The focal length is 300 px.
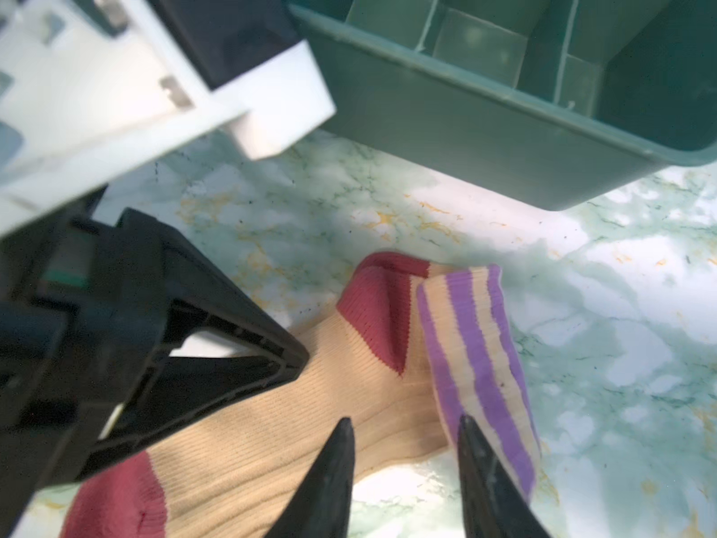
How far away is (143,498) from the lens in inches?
6.14

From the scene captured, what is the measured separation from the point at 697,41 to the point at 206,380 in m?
0.255

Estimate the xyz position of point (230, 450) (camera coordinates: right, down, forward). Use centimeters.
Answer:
(-6.0, 8.3, 16.0)

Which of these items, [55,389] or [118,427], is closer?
[55,389]

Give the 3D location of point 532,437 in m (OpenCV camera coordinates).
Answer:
(0.083, 0.075, 0.134)

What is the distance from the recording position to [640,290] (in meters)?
0.162

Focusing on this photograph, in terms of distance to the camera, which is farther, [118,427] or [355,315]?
[355,315]

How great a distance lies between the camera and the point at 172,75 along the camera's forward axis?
7.9 centimetres

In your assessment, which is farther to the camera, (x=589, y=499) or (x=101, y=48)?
(x=589, y=499)

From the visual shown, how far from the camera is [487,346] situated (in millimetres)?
146

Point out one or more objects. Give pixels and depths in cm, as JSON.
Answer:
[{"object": "socks", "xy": [253, 428], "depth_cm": 16.1}]

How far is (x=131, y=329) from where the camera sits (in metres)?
0.079

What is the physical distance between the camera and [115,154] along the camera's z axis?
7.9cm

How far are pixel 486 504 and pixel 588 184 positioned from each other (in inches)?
5.19

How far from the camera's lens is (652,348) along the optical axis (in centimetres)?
15.7

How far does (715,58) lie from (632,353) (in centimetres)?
14.3

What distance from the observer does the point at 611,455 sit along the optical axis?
0.151 meters
